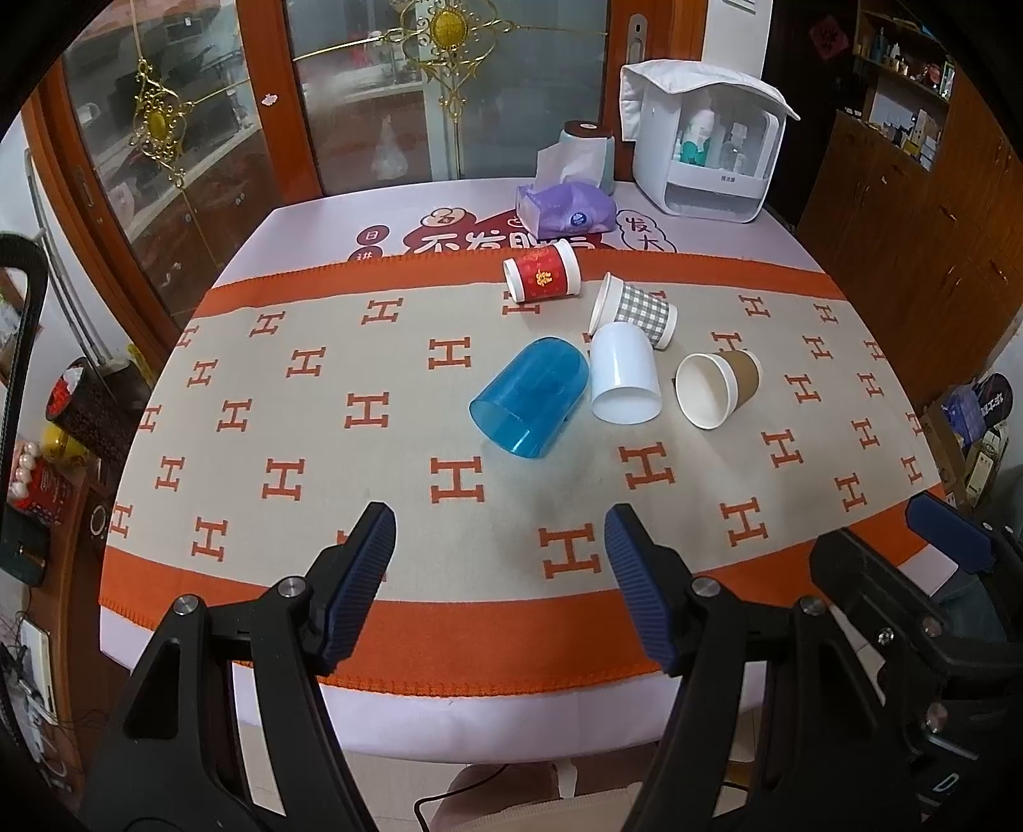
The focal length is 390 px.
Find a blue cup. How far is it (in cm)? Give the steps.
Position in the image: (523, 408)
Edges: (494, 442), (580, 352)
Span in pixels = √((580 - 494)² + (442 - 352)²) = 124 px
Real span ≈ 11.6 cm
Depth = focal length × real span / span in pixels = 390 × 11.6 / 124 = 36.5 cm
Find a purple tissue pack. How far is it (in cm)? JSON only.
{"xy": [566, 209], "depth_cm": 54.1}
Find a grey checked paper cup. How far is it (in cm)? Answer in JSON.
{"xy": [619, 301], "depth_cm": 39.2}
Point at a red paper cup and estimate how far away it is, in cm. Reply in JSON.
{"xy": [541, 272], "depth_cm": 43.7}
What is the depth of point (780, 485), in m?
0.331
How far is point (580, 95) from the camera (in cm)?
61.1
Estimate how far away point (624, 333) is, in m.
0.376
